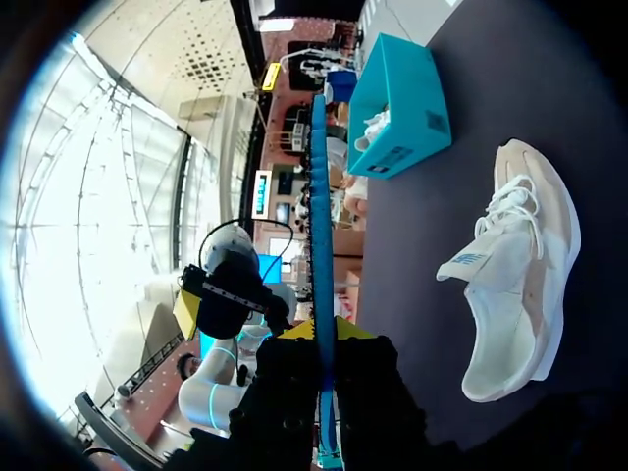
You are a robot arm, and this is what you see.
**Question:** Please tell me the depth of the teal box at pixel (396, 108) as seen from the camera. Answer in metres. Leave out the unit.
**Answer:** 0.30

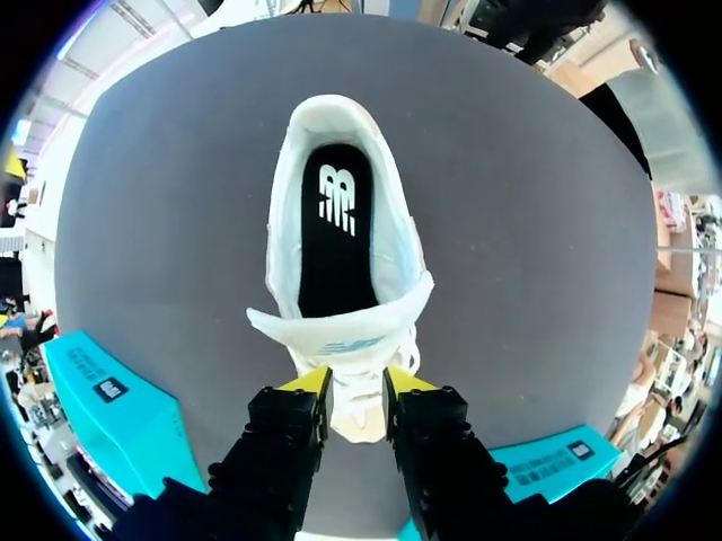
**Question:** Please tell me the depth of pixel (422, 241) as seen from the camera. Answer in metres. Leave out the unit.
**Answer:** 0.23

